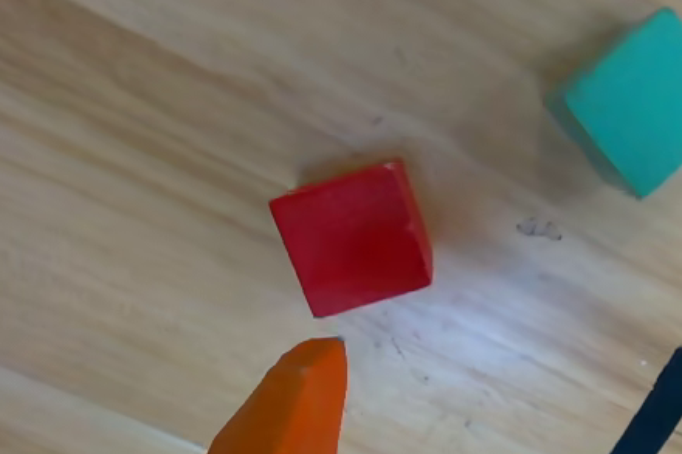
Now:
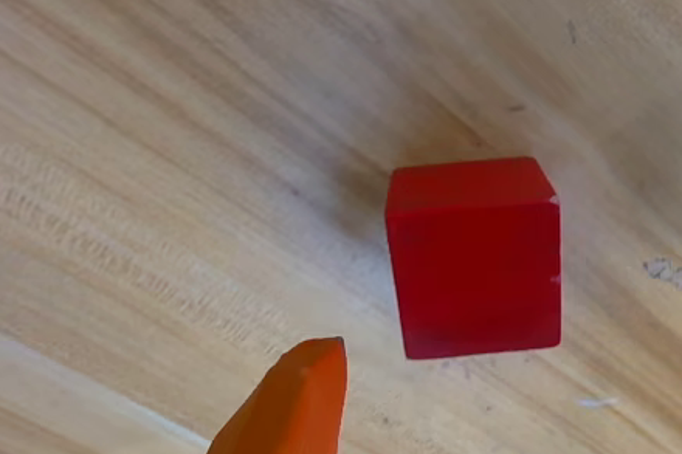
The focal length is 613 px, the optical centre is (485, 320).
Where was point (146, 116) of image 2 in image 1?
[109, 185]
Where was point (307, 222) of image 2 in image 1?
[241, 242]
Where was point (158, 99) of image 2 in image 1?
[115, 170]
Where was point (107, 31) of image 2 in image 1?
[73, 128]
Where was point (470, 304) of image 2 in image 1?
[351, 262]
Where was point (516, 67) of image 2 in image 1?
[369, 90]
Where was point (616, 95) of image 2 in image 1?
[451, 94]
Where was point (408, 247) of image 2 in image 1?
[292, 224]
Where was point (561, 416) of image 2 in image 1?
[491, 374]
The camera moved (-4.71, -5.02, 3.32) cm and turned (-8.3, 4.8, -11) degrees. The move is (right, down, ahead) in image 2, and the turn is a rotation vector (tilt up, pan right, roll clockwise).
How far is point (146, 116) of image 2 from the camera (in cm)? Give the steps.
Same point in image 1: (109, 185)
Lens distortion: small
With the camera's turn undone = (109, 185) rotated by (8.3, -4.8, 11) degrees = (57, -7)
Disparity in y = -7 − 116 = -123 px
Pixels from centre = -7 − 320 = -327 px
Depth = (focal length × move down − pixels from centre × move ahead) ÷ disparity = (613 × (-5.02) − (-327) × 3.32) ÷ (-123) = (-3077.26 − (-1085.64)) ÷ (-123) = -1991.62 ÷ (-123) = 16.2 cm
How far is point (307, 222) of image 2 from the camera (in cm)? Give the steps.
Same point in image 1: (241, 242)
Lens distortion: small
With the camera's turn undone = (241, 242) rotated by (8.3, -4.8, 11) degrees = (199, 91)
Disparity in y = 91 − 222 = -131 px
Pixels from centre = 91 − 320 = -229 px
Depth = (focal length × move down − pixels from centre × move ahead) ÷ disparity = (613 × (-5.02) − (-229) × 3.32) ÷ (-131) = (-3077.26 − (-760.28)) ÷ (-131) = -2316.98 ÷ (-131) = 17.7 cm
